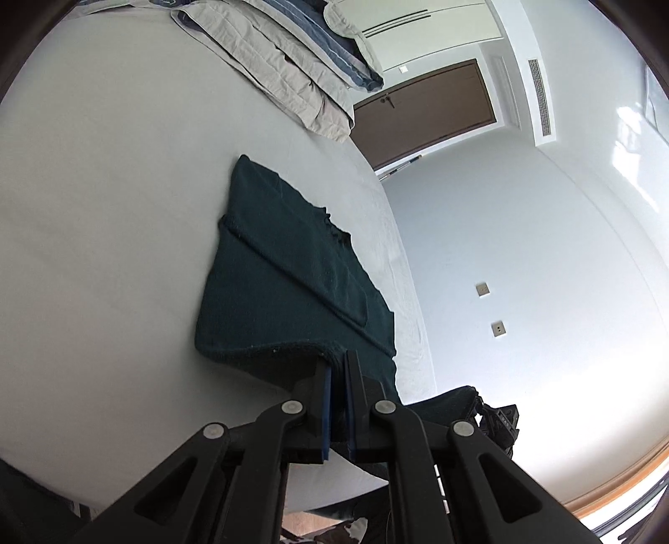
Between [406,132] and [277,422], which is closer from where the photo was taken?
[277,422]

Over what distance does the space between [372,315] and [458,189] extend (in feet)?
7.109

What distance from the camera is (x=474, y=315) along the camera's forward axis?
155.6 centimetres

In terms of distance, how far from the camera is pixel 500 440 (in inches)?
13.67

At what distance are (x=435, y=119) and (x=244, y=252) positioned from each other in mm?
2997

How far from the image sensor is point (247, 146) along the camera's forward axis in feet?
1.232

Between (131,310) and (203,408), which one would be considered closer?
(131,310)

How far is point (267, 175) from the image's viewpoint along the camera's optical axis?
1.219ft

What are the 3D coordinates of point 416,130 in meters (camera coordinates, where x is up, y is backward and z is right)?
(1.794, -2.392, 0.909)

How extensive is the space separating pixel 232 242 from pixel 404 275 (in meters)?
0.885

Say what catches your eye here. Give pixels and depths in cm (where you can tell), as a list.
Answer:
- brown door (427, 113): 221.6 cm
- white bed (105, 209)
- dark green knitted garment (276, 289): 30.6 cm

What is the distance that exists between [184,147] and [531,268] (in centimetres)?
197.9

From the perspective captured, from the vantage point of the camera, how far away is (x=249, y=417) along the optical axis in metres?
0.208

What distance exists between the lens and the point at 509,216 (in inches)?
66.97

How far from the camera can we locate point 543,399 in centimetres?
104.0

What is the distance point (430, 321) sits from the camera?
1723mm

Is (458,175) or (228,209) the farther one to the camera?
(458,175)

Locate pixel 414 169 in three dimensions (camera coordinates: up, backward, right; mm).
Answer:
(1362, -2592, 896)
